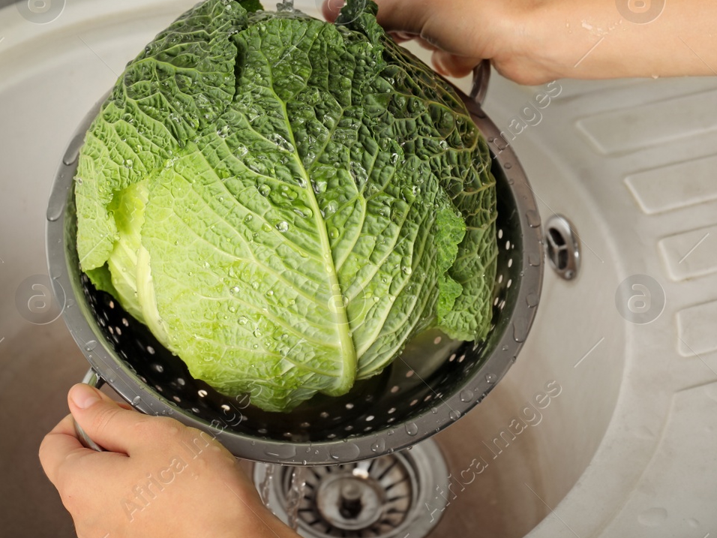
Query: Before I do anything, I need to know how wide the metal colander is. Give it in centimetres.
Result: 22.2 cm
Query: will need to grip the savoy cabbage, how wide is it
Give it in centimetres.
Result: 20.1 cm
Query: What distance separates the metal colander from the camera in centimetres?
Result: 63.5 cm
